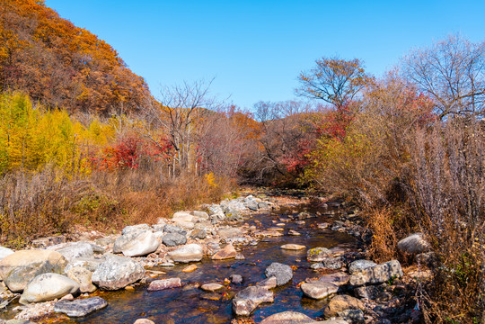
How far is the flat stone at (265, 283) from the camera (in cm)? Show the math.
Endpoints: (256, 285), (276, 278)
Real size ≈ 37.7 cm
Apparent size = sqrt((276 - 256)^2 + (285 - 278)^2) = 21 px
Focal length ≈ 300 px
Distance from the camera = focal length * real size / apparent size = 300 * 37.7 / 21 = 538.6 cm
